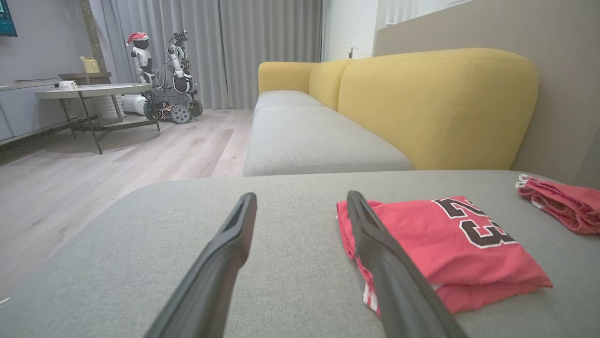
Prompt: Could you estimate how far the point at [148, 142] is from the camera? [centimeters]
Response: 194.2 cm

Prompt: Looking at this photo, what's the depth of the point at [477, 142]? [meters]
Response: 0.689 m

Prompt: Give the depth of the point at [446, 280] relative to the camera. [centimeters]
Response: 23.4 cm

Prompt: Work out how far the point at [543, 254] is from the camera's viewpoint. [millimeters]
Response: 302 mm

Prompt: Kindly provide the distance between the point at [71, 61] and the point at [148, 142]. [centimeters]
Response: 146.9 cm

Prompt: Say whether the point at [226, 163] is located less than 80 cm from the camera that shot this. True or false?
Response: False

